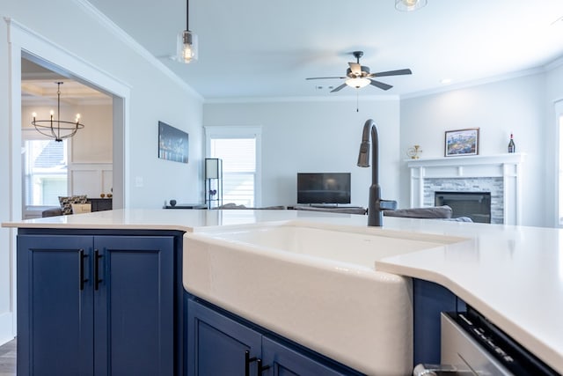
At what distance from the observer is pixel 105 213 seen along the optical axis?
6.32 ft

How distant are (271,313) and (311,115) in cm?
592

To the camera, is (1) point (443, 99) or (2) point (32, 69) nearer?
(2) point (32, 69)

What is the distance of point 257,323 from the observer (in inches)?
33.6

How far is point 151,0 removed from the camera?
304cm

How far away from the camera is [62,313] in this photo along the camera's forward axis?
4.77ft

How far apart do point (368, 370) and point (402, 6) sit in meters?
2.64

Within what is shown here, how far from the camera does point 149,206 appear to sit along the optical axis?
168 inches

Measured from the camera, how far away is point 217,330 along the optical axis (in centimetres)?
102

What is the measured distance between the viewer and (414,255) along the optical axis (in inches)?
27.7

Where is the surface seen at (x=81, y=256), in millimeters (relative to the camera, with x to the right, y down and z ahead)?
(-854, 293, 1426)

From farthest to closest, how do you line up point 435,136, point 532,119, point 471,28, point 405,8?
point 435,136
point 532,119
point 471,28
point 405,8

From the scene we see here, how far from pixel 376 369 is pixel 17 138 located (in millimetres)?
2742

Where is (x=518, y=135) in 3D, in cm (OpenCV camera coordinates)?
(364, -81, 513)

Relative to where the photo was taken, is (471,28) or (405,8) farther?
(471,28)

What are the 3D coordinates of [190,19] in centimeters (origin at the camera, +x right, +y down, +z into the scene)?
(-94, -173, 345)

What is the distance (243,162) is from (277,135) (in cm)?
86

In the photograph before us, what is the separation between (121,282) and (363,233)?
1.03 meters

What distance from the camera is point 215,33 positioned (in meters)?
3.75

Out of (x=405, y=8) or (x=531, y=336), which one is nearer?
(x=531, y=336)

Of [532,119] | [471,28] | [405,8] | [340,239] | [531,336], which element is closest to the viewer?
[531,336]

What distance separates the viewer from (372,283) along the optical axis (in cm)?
61

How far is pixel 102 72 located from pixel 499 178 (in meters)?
5.66
